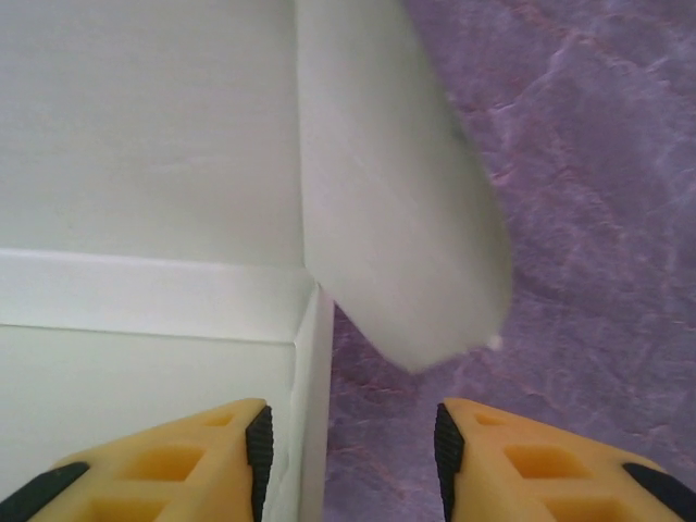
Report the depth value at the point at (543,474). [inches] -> Maybe 2.8 in.
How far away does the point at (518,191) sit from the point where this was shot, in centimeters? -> Roughly 15.3 cm.
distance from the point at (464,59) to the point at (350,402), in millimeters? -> My estimate is 130 mm.
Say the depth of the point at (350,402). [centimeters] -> I'd say 15.0 cm.
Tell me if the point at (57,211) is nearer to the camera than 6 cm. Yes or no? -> No
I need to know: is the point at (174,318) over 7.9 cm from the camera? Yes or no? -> Yes
